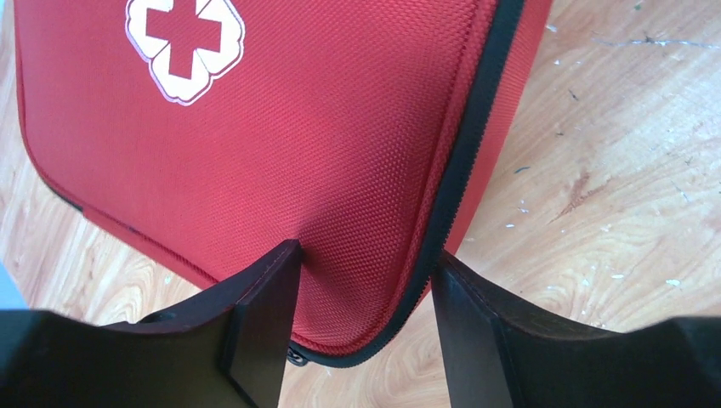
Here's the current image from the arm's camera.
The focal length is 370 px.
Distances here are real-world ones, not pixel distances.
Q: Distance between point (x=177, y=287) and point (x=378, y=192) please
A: About 11 in, straight-line.
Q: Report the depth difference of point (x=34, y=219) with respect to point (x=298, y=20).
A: It's 13 in deeper.
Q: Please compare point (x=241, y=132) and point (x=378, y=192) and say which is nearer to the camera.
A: Point (x=378, y=192) is closest.
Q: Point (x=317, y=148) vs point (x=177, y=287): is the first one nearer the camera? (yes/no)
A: Yes.
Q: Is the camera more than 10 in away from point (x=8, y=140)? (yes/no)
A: Yes.
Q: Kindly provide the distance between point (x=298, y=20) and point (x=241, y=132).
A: It's about 2 in.
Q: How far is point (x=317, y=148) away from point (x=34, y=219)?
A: 20 in or so.
